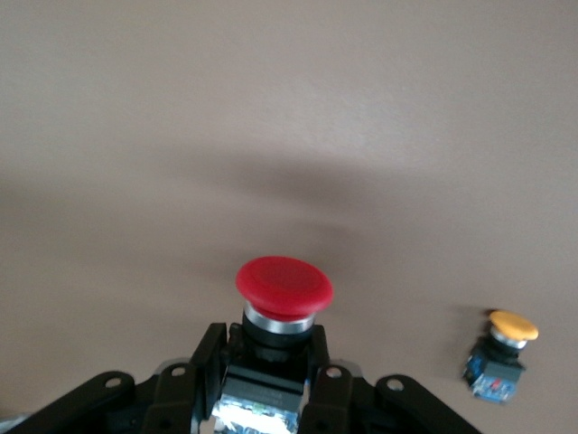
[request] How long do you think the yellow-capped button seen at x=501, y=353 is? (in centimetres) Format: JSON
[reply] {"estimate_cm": 8.5}
